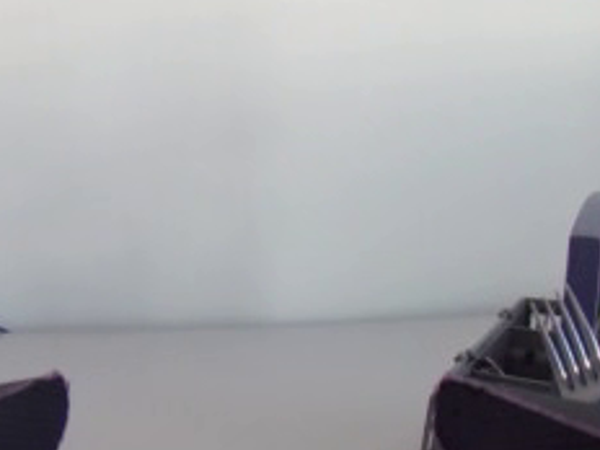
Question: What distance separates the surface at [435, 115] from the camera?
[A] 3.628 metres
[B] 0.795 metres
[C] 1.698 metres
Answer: B

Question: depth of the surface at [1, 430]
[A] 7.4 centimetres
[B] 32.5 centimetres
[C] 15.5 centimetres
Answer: A

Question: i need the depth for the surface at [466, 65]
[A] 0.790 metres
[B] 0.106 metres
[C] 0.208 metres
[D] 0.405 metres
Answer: A

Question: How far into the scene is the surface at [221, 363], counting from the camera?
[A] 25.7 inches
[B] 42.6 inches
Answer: A

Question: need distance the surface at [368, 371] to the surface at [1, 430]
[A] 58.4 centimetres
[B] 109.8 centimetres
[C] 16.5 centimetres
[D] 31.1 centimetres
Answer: A

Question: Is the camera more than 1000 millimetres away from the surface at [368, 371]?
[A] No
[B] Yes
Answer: A

